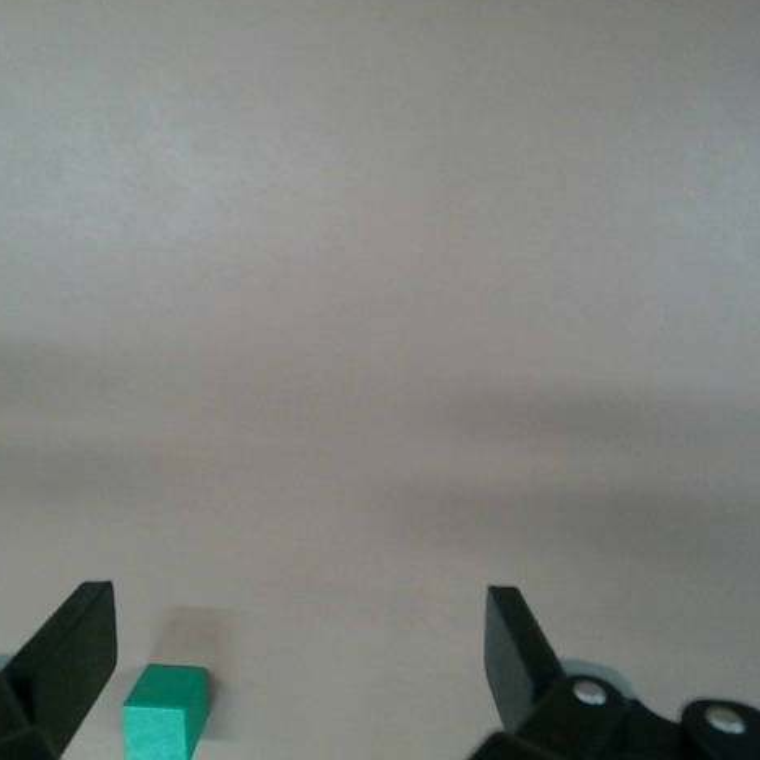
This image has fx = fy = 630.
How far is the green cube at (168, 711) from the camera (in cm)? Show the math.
Real span ≈ 6.8 cm
Edge pixels: (122, 711), (209, 711)
Apparent span = 209 − 122 = 87 px
Depth = focal length × real span / apparent span = 630 × 6.8 / 87 = 49.2 cm
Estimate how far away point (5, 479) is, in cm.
48.8
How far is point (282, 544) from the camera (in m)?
0.483
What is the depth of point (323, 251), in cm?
44.4
